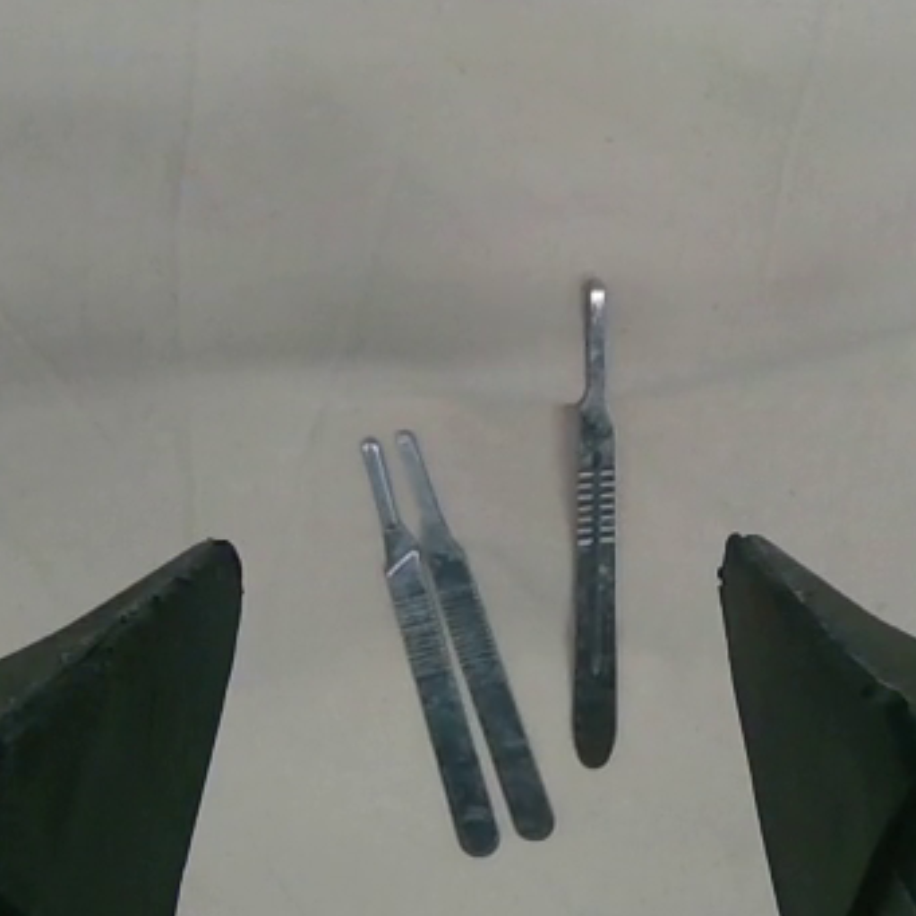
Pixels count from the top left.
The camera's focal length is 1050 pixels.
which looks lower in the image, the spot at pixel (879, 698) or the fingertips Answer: The spot at pixel (879, 698) is lower in the image.
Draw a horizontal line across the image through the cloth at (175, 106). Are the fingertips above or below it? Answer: The fingertips appear below the cloth at (175, 106) in the image.
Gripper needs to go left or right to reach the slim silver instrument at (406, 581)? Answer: From what I can see, left.
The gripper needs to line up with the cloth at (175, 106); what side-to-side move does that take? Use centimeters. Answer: Around 6.9cm to the left.
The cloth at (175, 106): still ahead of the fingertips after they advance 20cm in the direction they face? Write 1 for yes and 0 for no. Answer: 0
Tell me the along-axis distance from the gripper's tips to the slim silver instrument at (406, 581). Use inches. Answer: That'd be 2.2in.
